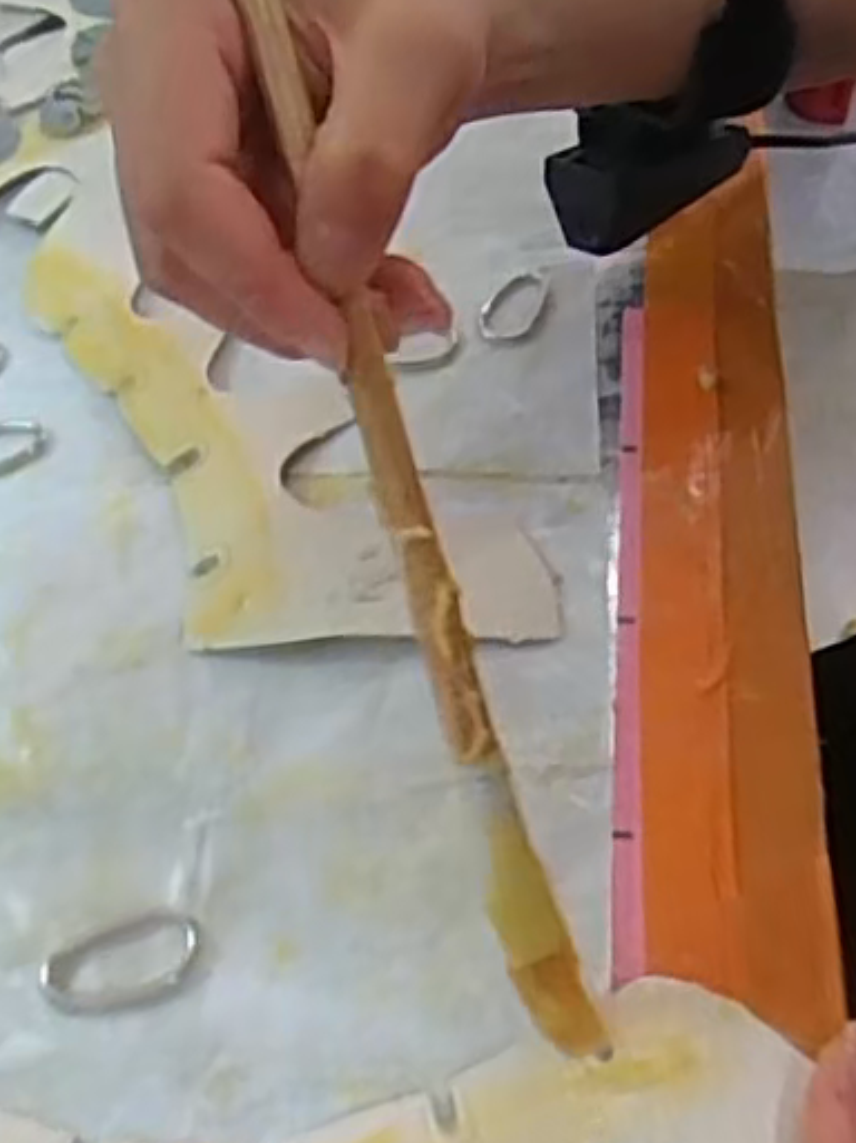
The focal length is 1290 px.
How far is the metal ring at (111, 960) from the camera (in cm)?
28.8
